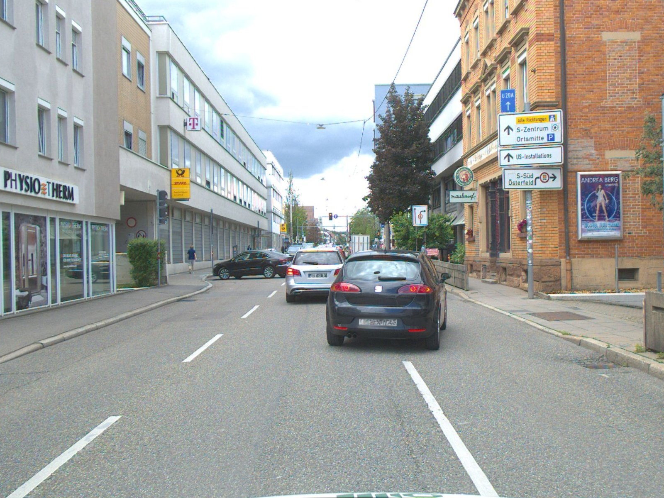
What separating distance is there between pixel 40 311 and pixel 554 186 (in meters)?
14.2

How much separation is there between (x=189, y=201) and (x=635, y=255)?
29.4 metres

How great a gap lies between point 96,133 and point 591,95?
15.5 metres

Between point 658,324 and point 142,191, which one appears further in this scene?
point 142,191

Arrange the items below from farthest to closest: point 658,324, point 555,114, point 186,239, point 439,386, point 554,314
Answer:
point 186,239 > point 555,114 > point 554,314 > point 658,324 > point 439,386

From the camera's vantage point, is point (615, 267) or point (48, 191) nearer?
point (48, 191)

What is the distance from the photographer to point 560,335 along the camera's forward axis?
11.7 m

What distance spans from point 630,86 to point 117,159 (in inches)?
670

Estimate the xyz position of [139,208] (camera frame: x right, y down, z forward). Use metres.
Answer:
(-10.71, -2.13, 37.64)

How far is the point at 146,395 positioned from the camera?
7.32m

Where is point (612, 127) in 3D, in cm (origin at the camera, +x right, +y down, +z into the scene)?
(780, -323, 1838)

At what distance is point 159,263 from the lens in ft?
89.5

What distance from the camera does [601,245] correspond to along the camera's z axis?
755 inches

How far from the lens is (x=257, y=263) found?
34884 millimetres

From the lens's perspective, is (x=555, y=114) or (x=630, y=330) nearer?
(x=630, y=330)

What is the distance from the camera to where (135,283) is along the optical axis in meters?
28.9

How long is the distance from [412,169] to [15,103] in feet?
109

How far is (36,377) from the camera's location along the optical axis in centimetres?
920

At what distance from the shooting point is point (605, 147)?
62.9 feet

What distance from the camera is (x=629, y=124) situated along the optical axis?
19.1m

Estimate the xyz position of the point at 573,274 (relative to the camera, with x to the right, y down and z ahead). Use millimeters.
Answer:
(6898, 694, 18923)

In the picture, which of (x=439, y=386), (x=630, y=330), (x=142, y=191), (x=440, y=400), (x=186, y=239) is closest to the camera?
(x=440, y=400)

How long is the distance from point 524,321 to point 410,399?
7.81 metres
